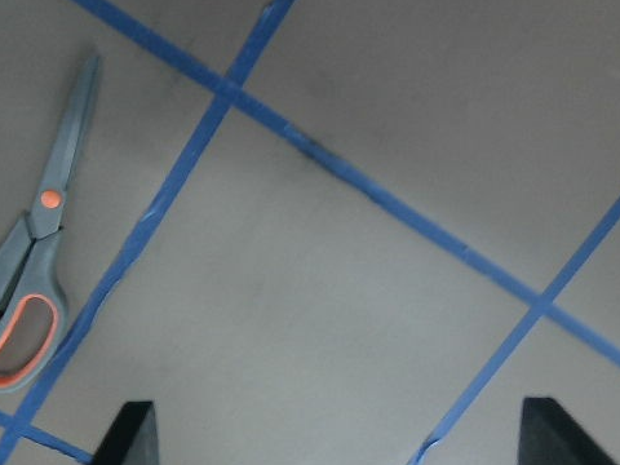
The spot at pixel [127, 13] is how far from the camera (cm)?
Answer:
30.9cm
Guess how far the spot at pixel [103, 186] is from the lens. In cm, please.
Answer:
32.5cm
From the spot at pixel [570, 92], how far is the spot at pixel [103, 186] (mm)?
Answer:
270mm
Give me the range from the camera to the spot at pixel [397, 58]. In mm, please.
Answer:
336mm
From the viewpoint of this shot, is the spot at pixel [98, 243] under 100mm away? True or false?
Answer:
false
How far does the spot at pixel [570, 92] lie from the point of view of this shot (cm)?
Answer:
35.4cm
